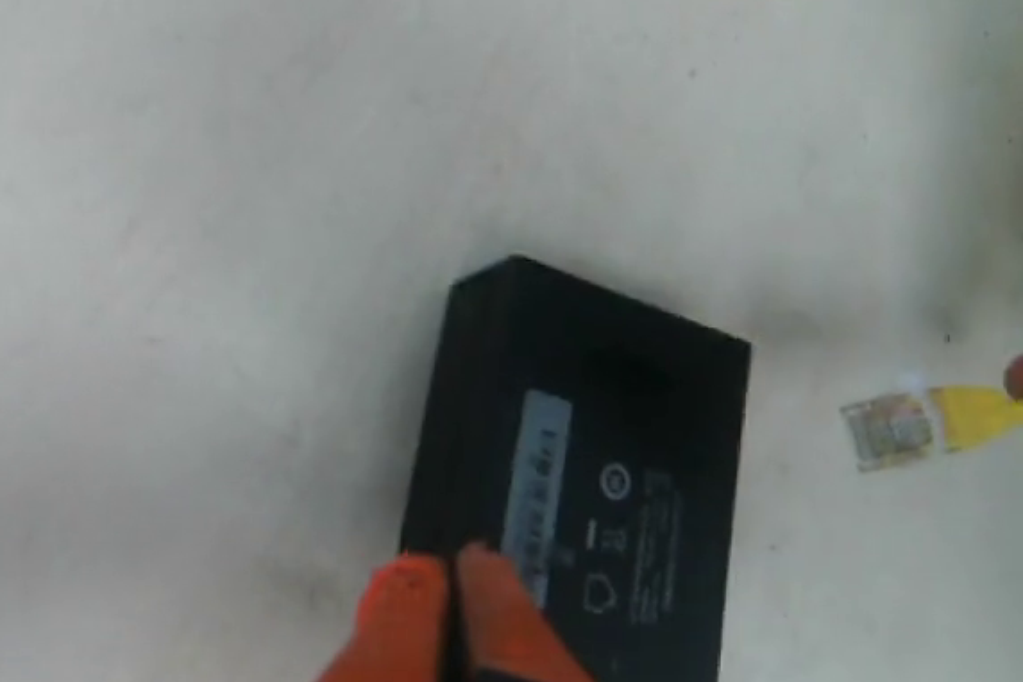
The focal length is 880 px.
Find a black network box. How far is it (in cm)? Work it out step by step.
Position in the image: (580, 444)
Edge pixels: (408, 501), (730, 533)
Size in pixels = √((730 - 408)² + (533 - 501)²) = 324 px
Physical size ≈ 5.4 cm
Depth = focal length · physical size / size in pixels = 880 · 5.4 / 324 = 14.7 cm
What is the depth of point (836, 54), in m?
0.210
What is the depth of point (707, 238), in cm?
18.3
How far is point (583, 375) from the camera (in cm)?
13.6
